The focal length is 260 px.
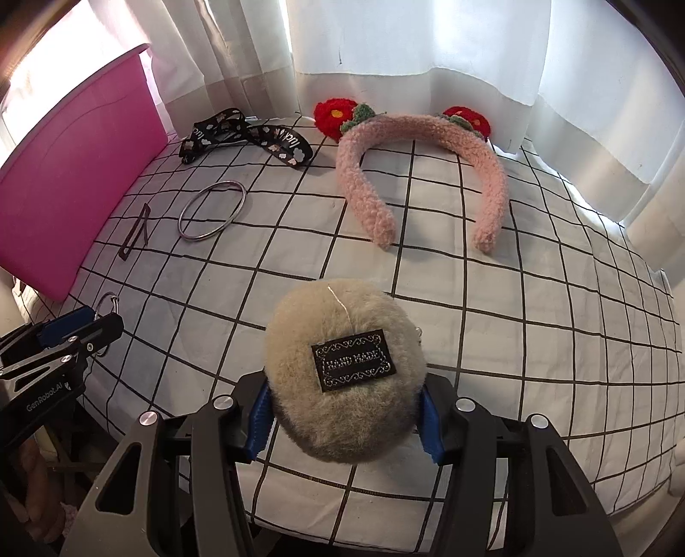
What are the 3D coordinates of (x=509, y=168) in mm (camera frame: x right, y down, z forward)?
(173, -129, 215)

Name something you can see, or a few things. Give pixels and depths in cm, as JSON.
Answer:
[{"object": "beige fluffy pompom", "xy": [343, 326], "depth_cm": 8.6}, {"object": "pink fluffy headband", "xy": [420, 172], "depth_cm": 21.3}]

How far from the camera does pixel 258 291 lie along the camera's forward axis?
17.0 cm

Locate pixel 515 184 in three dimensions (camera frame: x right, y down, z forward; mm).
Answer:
(167, -104, 203)

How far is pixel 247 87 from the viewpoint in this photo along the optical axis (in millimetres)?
235

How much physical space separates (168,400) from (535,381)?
0.24 meters

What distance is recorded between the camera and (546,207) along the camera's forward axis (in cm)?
19.0

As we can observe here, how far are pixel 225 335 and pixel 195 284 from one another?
52 millimetres

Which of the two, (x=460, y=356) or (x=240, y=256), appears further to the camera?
(x=240, y=256)

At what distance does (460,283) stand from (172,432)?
0.564 feet

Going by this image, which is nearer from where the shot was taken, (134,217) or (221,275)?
(221,275)

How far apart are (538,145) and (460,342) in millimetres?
284

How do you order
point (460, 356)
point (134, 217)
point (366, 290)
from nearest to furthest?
point (366, 290) < point (460, 356) < point (134, 217)

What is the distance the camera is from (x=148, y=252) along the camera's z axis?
197mm

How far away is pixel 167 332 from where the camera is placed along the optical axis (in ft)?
0.53

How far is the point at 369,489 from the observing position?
0.11 meters

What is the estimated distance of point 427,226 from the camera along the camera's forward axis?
0.604ft

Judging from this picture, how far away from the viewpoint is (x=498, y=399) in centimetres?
12.6
